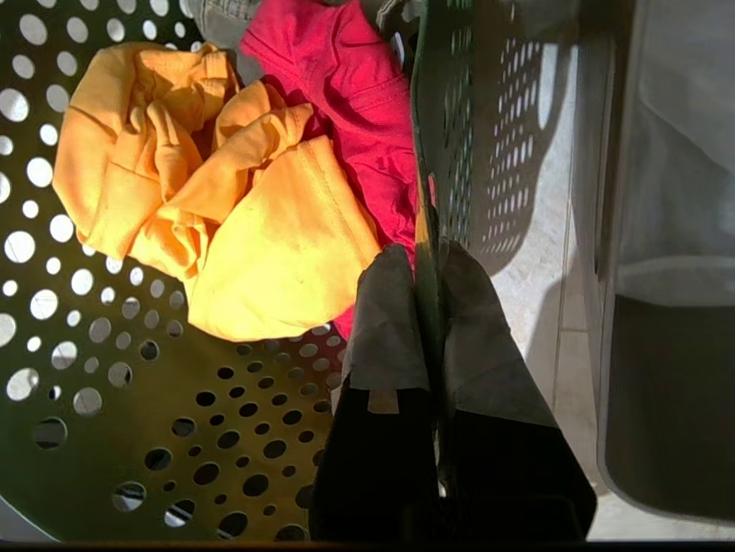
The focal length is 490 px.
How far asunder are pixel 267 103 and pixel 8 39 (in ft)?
0.492

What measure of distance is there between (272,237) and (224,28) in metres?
0.170

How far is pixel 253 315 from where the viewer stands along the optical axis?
354 millimetres

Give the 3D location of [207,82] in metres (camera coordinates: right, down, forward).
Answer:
(-0.119, -0.144, 0.367)

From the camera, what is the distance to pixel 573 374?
22.29 inches

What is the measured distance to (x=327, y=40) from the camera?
306 millimetres

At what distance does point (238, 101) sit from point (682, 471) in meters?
0.345

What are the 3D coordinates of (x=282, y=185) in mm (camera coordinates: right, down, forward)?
(-58, -61, 333)

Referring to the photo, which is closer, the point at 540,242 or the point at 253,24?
the point at 253,24

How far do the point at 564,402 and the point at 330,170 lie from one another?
0.434m

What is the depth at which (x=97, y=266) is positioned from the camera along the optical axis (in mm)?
337

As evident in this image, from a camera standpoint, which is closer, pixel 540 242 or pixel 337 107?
pixel 337 107

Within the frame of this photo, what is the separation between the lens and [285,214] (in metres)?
0.331

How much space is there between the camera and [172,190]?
1.071 feet

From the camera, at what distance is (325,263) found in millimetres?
332

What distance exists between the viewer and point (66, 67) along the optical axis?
0.311 m

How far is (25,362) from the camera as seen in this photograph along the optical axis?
287 millimetres

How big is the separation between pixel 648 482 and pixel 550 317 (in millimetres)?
346

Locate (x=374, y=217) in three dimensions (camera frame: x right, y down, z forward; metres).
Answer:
(0.004, -0.040, 0.330)

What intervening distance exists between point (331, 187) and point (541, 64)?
220 millimetres
